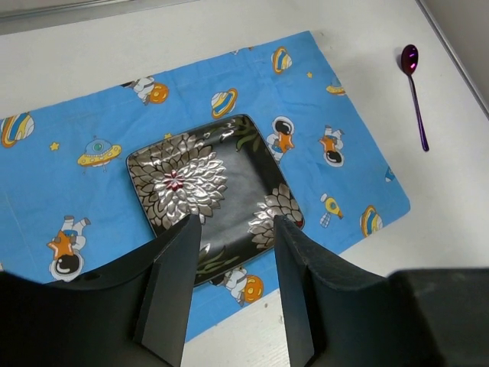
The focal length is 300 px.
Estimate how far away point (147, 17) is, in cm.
47.3
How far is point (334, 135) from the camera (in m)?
0.493
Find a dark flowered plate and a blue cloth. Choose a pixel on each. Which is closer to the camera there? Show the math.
Dark flowered plate: pixel (216, 172), depth ≈ 42.4 cm
Blue cloth: pixel (53, 187), depth ≈ 37.8 cm
Compare the depths: 37.8 < 42.4
Answer: blue cloth
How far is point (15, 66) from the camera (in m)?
0.406
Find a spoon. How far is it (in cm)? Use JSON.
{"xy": [409, 55], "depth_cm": 55.7}
